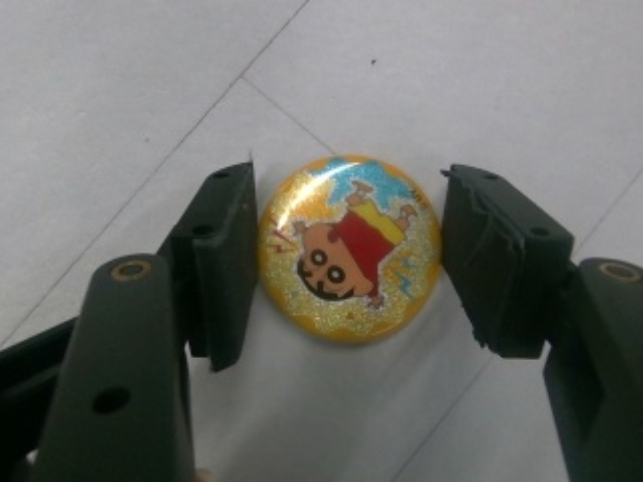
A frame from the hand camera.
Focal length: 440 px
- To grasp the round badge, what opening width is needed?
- 4.2 centimetres
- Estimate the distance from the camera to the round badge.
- 10.1 centimetres
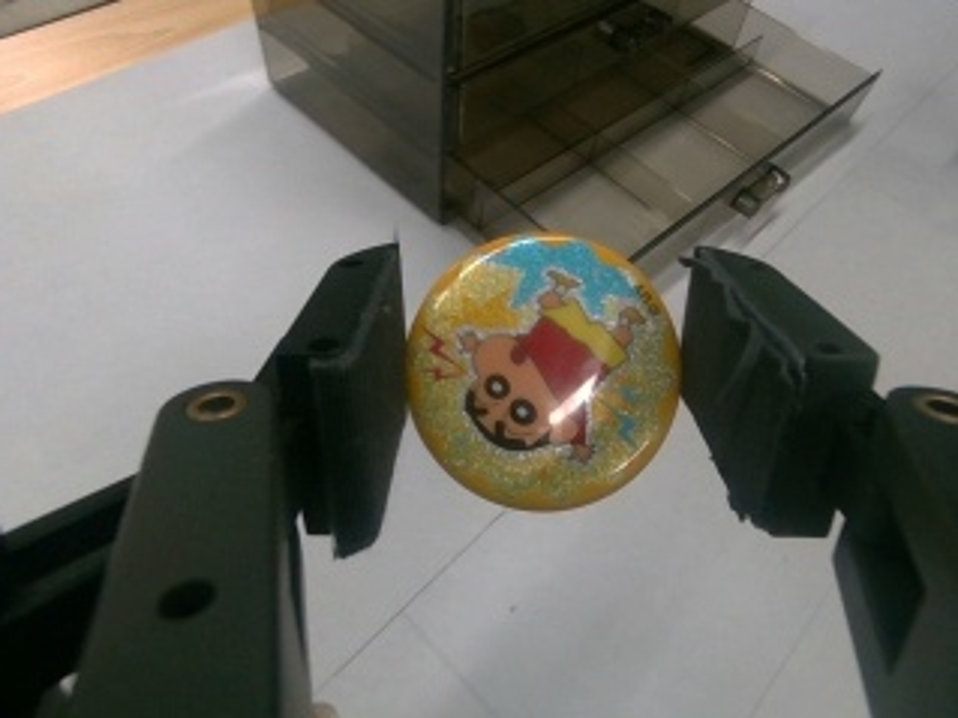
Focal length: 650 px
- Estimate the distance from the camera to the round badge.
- 9.3 centimetres
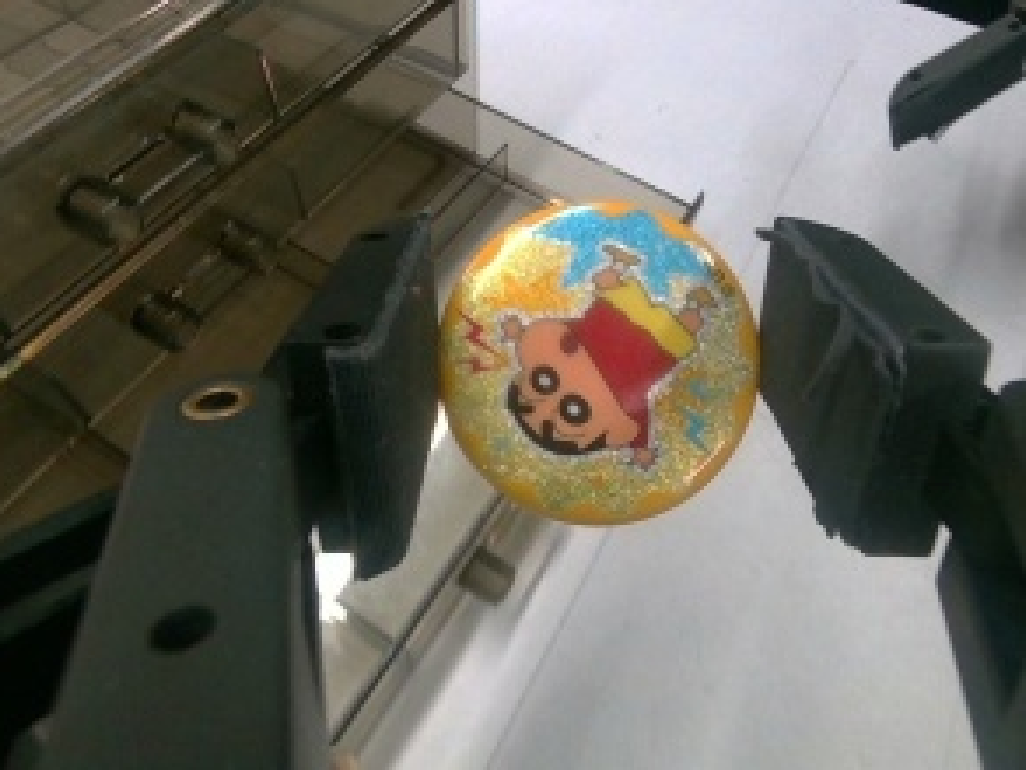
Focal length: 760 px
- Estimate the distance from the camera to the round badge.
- 9.3 centimetres
